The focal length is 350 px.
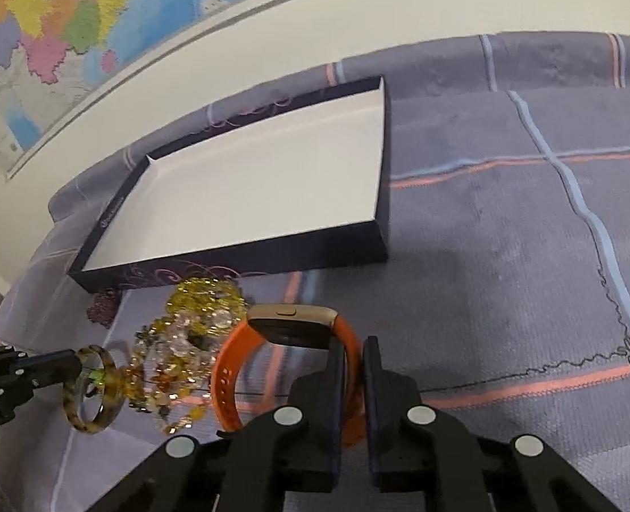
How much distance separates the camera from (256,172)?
0.303 m

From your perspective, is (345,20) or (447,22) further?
(345,20)

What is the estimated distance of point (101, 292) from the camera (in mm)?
276

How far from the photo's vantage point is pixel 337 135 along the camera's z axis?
0.294 m

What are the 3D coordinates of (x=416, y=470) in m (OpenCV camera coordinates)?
(0.019, 0.043, 0.059)

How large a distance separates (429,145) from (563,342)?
6.97 inches

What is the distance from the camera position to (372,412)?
0.076m

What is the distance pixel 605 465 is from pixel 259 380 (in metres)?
0.160

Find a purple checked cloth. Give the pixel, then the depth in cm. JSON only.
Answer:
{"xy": [518, 246], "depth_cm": 15.7}

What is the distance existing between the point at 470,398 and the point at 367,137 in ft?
0.721

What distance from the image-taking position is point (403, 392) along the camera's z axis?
0.083m

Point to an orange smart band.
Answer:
[234, 377]

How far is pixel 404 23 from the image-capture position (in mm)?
306

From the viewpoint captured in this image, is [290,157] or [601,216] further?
[290,157]

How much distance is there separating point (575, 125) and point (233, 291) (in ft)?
0.899

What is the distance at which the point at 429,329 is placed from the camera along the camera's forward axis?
0.490 ft

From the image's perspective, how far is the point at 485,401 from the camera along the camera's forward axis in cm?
11.6

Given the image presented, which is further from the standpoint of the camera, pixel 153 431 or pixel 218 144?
pixel 218 144

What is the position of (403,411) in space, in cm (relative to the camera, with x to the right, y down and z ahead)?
(2.0, 3.7, 7.4)
